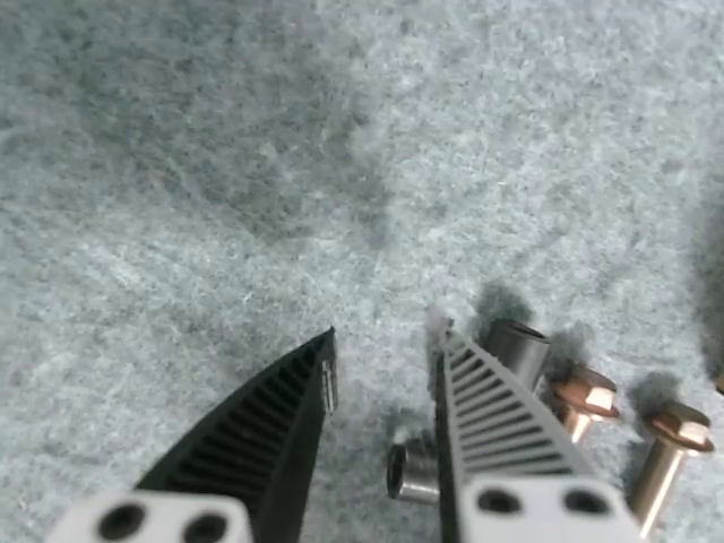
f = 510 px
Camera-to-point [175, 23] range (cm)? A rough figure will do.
14 cm
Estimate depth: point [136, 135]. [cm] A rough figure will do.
14 cm
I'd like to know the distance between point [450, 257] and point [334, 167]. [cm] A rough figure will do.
4 cm
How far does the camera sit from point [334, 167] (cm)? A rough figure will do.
14 cm
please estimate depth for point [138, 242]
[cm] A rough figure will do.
14 cm
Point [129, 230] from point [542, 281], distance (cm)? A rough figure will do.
12 cm
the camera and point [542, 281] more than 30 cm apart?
no
